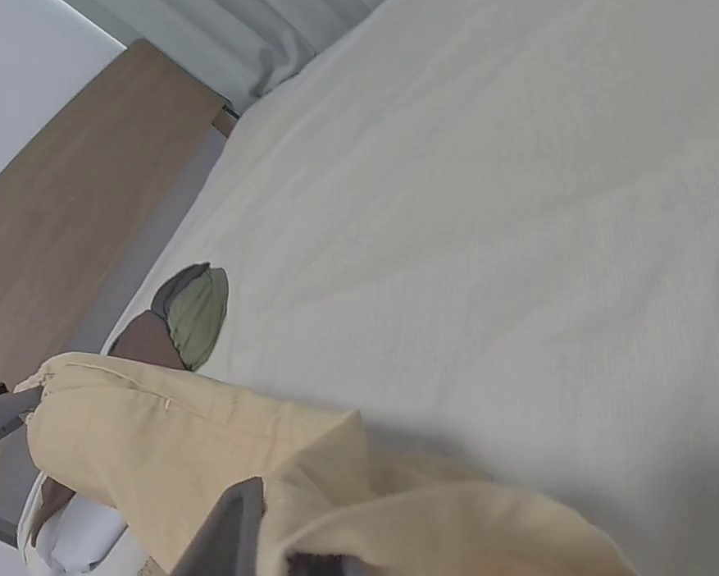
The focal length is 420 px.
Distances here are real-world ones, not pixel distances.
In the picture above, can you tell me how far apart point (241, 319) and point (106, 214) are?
2.479 feet

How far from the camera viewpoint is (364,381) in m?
0.318

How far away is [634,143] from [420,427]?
0.753 ft

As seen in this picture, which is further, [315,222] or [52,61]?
[52,61]

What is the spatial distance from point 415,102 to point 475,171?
210 millimetres

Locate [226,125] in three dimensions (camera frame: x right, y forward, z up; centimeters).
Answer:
(-45.4, 137.9, 57.1)

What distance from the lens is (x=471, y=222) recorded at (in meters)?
0.331

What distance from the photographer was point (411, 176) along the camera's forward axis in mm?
429

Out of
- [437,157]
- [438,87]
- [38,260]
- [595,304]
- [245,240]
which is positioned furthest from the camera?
[38,260]

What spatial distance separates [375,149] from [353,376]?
309mm

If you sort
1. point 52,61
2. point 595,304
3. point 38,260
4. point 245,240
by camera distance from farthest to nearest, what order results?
point 52,61
point 38,260
point 245,240
point 595,304

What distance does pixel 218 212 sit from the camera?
874mm

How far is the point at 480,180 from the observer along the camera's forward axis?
0.350 meters

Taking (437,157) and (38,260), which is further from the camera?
(38,260)

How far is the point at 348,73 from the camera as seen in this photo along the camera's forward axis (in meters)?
0.814

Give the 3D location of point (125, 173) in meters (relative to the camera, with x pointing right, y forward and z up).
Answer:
(-0.659, 1.065, 0.327)

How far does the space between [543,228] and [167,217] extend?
113.1 cm

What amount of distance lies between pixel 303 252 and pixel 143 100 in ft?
3.404

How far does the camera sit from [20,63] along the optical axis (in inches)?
36.60

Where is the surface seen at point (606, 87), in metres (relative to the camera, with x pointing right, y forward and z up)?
(0.200, 0.299, 0.150)

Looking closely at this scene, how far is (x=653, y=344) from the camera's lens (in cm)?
19.1

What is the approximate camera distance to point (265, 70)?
1.240 metres

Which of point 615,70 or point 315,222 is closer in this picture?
point 615,70
